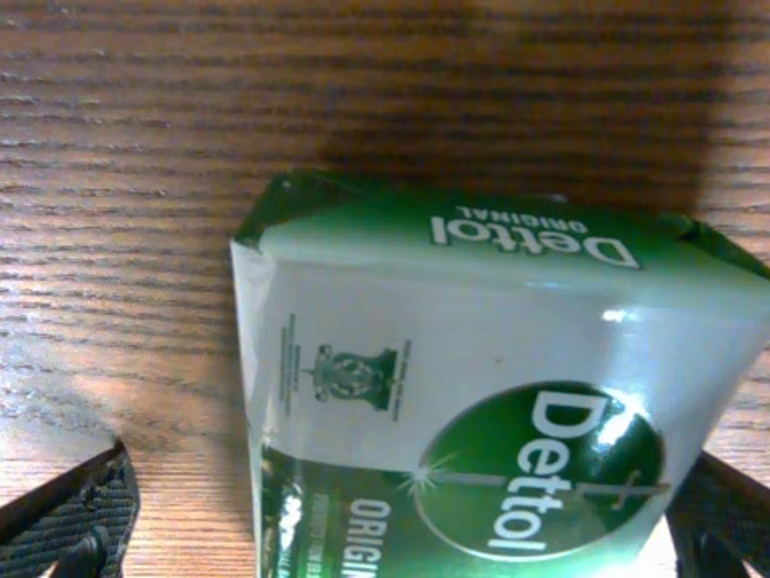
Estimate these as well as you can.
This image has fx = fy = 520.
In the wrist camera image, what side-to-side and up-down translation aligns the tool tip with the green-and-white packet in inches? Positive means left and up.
(-0.5, +1.8)
